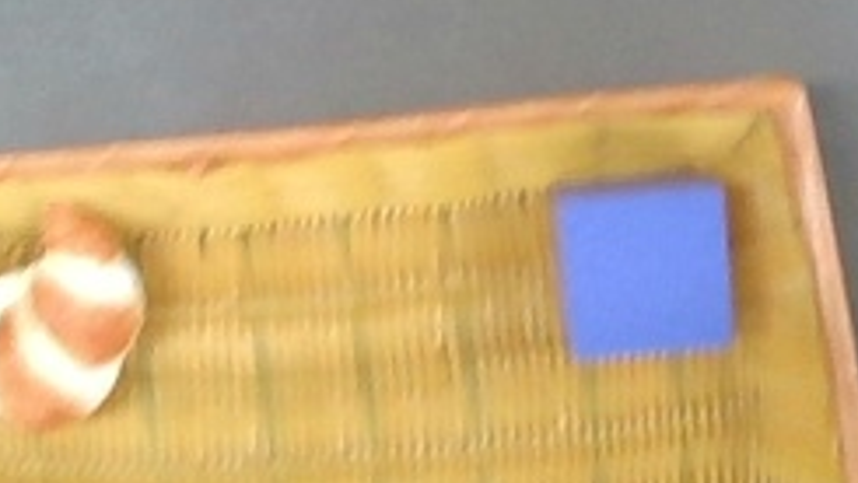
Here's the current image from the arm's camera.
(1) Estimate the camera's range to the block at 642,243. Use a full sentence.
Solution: Measured from the camera, the block at 642,243 is 50.3 cm away.
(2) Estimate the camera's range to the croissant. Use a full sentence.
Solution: Measured from the camera, the croissant is 52.6 cm away.
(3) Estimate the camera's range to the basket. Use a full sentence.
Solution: Measured from the camera, the basket is 56.9 cm away.
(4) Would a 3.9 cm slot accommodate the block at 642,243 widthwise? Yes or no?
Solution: no
